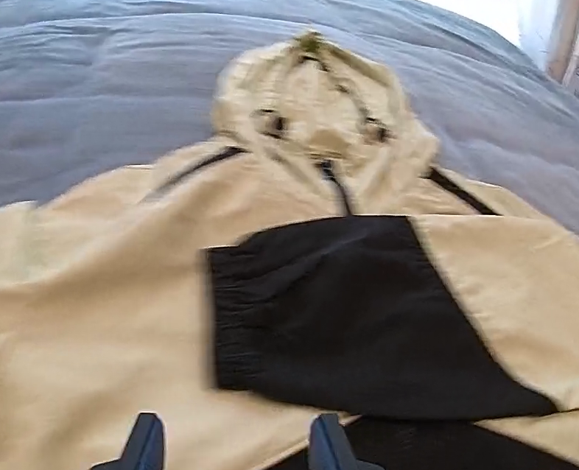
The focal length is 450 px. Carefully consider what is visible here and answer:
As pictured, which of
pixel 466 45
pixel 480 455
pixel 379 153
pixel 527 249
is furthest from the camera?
pixel 466 45

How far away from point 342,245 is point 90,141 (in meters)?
0.278

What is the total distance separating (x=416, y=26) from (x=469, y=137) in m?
0.461

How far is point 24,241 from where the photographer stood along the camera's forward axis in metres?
0.296

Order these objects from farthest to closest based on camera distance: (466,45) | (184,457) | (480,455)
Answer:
(466,45) > (480,455) > (184,457)

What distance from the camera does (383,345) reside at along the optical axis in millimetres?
294

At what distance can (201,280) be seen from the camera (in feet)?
0.997

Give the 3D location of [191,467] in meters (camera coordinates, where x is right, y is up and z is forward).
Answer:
(-0.049, -0.119, 0.208)

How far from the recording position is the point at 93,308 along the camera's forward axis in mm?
258

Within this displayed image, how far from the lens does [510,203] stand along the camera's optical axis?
0.461m

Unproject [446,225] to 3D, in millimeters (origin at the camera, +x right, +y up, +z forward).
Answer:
(144, 13, 399)

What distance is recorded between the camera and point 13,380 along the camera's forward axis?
0.202 meters

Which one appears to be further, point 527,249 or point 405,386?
point 527,249

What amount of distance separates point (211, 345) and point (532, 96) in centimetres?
79.2

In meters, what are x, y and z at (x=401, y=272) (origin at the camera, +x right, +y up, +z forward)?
(0.085, -0.026, 0.337)

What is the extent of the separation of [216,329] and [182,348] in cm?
2.6

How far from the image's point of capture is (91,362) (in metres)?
0.235

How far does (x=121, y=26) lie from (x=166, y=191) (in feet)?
1.637

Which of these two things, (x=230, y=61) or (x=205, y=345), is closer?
(x=205, y=345)

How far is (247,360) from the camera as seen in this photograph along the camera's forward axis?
267 millimetres

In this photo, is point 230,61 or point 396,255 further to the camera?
point 230,61

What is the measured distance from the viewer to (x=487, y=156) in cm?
54.5

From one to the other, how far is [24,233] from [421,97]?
0.545m
